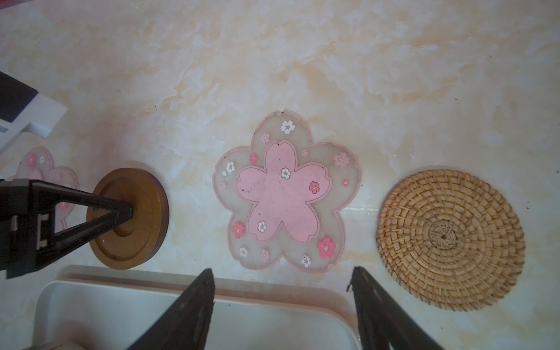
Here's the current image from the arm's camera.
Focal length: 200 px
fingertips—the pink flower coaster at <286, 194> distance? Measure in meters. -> 0.109 m.
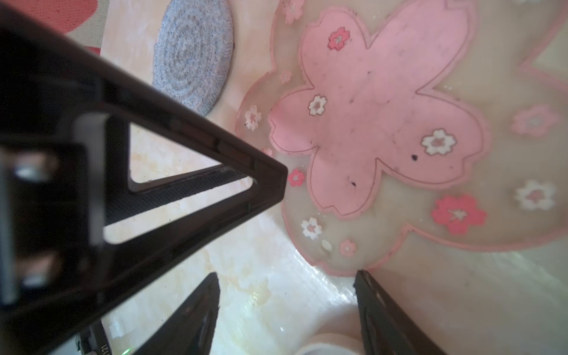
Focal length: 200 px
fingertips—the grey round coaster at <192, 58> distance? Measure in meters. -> 0.164 m.
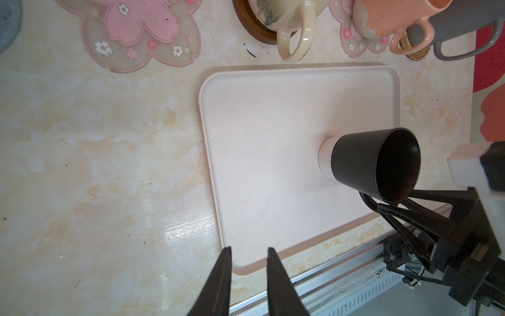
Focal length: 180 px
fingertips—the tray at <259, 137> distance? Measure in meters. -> 0.182 m.
